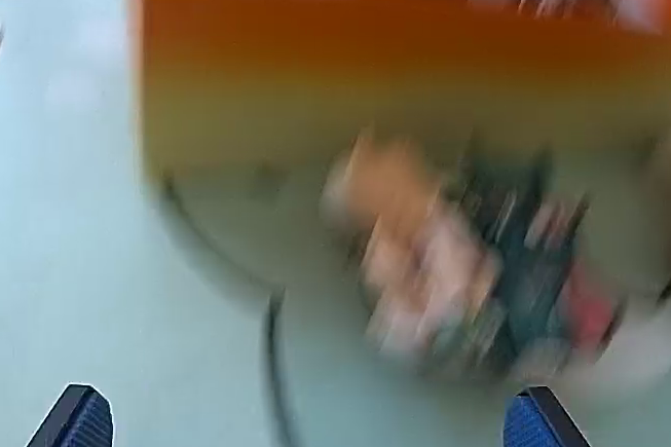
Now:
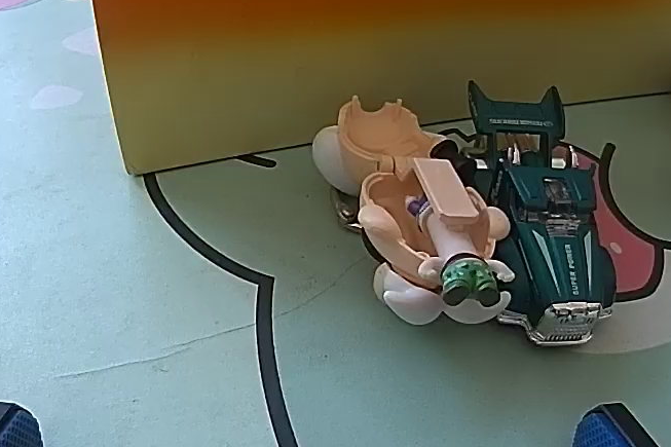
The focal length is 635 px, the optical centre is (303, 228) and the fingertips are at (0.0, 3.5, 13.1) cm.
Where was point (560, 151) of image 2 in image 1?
[548, 203]
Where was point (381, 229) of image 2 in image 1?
[388, 263]
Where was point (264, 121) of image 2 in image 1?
[280, 142]
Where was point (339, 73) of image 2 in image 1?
[353, 108]
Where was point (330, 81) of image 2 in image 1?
[344, 113]
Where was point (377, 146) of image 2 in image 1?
[389, 181]
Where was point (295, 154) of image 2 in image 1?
[305, 172]
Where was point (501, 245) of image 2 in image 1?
[495, 286]
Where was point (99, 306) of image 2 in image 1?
[119, 309]
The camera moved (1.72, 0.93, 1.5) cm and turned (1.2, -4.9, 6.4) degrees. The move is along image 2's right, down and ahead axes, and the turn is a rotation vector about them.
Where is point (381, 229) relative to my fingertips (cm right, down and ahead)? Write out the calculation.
In image 1: (388, 263)
Lens distortion: small
Corrected for the turn = (388, 263) rotated by (-1.2, 4.9, -6.4) degrees = (448, 264)
Shift in x = 448 - 381 = 67 px
Pixels from centre = 448 - 303 = 145 px
Depth = (focal length * move right - pixels from centre * move ahead) / shift = (635 * 1.72 - 145 * 1.5) / 67 = (1092.2 - 217.5) / 67 = 874.7 / 67 = 13.1 cm
Right of the camera = (x - centre x) * depth / focal length = (381 - 303) * 13.1 / 635 = 1.6 cm
Down from the camera = (y - centre y) * depth / focal length = (229 - 228) * 13.1 / 635 = 0.0 cm
From the fingertips = (right, down, depth) - fingertips = (1.6, 0.0, 13.1) - (0.0, 3.5, 13.1) = (1.6, -3.5, 0.0) cm
Would the fingertips close on that exact spot? no
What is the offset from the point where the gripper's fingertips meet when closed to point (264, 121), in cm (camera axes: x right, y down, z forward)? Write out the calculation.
In image 1: (280, 142)
Lens distortion: small
Corrected for the turn = (280, 142) rotated by (-1.2, 4.9, -6.4) degrees = (326, 156)
Shift in x = 326 - 264 = 62 px
Pixels from centre = 326 - 303 = 23 px
Depth = (focal length * move right - pixels from centre * move ahead) / shift = (635 * 1.72 - 23 * 1.5) / 62 = (1092.2 - 34.5) / 62 = 1057.7 / 62 = 17.1 cm
Right of the camera = (x - centre x) * depth / focal length = (264 - 303) * 17.1 / 635 = -1.1 cm
Down from the camera = (y - centre y) * depth / focal length = (121 - 228) * 17.1 / 635 = -2.9 cm
From the fingertips = (right, down, depth) - fingertips = (-1.1, -2.9, 17.1) - (0.0, 3.5, 13.1) = (-1.1, -6.4, 4.0) cm
Would the fingertips close on that exact spot? no
